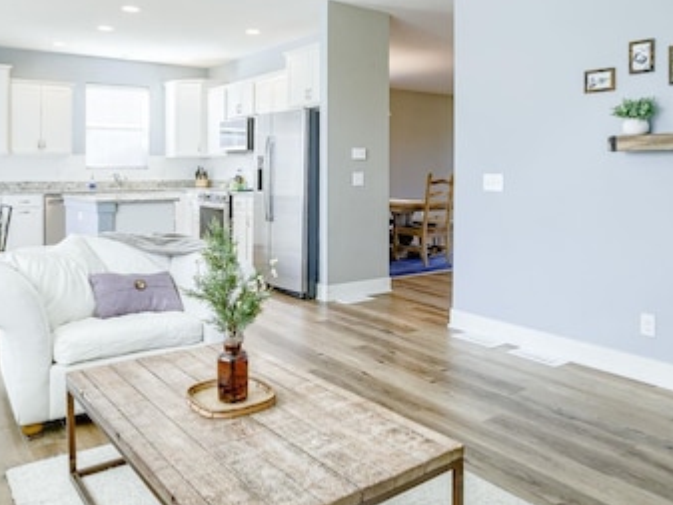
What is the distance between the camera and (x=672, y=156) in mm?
3342

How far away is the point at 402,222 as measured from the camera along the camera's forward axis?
332 inches

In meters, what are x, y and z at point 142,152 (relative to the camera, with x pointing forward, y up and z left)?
(7.98, 1.37, 2.64)

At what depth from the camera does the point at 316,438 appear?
1.75 m

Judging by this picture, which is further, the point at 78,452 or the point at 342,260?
the point at 342,260

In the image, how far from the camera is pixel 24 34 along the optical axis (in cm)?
630

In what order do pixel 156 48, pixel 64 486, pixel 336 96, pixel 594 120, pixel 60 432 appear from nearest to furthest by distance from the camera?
1. pixel 64 486
2. pixel 60 432
3. pixel 594 120
4. pixel 336 96
5. pixel 156 48

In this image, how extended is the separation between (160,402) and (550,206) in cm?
290

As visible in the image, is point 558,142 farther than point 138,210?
No

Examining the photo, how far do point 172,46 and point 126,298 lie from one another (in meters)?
4.81

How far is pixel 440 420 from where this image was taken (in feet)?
9.72

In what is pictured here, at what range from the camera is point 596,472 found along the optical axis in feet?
8.20

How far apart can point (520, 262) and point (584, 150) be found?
86cm

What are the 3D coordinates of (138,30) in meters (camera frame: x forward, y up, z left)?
(6.20, 2.38, 2.12)

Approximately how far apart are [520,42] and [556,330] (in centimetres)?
192

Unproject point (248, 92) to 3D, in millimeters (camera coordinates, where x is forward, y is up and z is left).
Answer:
(6955, 1899, 1046)

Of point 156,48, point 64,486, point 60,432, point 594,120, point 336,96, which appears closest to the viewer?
point 64,486

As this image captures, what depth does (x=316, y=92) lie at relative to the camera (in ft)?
18.9

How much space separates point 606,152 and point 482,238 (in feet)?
3.54

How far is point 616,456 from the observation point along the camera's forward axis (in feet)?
8.68

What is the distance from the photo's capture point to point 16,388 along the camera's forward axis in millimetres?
2628

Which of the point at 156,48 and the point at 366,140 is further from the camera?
the point at 156,48

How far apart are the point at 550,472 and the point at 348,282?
333 centimetres
